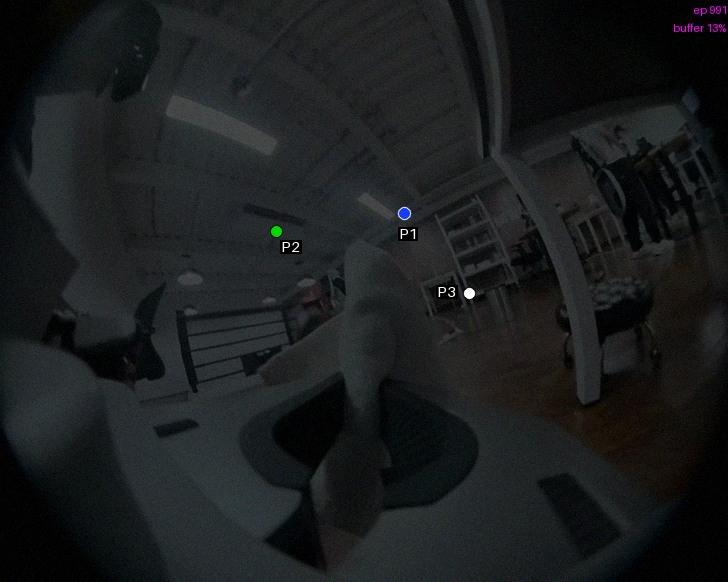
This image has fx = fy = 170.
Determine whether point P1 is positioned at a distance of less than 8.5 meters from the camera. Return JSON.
{"value": true}
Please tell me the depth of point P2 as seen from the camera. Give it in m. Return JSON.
{"value_m": 3.37}
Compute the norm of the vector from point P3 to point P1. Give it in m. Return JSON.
{"value_m": 2.52}
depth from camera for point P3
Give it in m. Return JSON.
{"value_m": 3.22}
